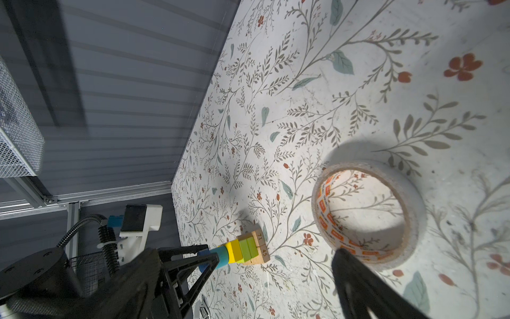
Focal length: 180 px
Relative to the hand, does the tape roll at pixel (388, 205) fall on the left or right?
right

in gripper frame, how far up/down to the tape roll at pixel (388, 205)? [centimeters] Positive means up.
-2.4

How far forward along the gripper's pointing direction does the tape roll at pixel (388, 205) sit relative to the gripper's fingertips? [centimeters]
6.4

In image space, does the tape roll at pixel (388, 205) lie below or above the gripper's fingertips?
above

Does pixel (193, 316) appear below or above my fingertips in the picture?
below

